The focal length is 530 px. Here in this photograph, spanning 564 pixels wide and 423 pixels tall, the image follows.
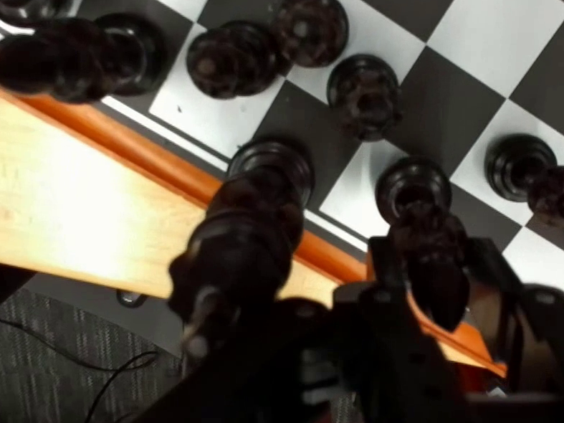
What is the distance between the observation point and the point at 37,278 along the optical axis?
120.9 cm

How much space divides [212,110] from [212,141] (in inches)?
0.50

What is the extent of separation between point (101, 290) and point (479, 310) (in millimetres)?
1139

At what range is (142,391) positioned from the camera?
1.466 m

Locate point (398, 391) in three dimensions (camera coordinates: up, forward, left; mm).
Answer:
(-30, 86, -19)

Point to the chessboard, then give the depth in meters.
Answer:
(499, 26), 0.196 meters

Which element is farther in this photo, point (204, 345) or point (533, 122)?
point (533, 122)

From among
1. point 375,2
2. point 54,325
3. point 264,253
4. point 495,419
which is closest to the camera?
point 495,419

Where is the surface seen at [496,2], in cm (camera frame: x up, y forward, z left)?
(8.0, 19.3, -8.1)

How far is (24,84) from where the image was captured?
5.39 inches

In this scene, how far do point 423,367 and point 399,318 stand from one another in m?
0.024

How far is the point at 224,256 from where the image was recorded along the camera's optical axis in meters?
0.132

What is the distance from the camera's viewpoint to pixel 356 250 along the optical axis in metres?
0.231

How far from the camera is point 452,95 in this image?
20.6 cm

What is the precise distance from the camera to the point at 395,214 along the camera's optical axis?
196mm

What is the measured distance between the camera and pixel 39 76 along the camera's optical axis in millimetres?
140

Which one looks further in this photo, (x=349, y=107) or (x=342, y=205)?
(x=342, y=205)

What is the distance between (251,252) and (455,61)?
4.85 inches
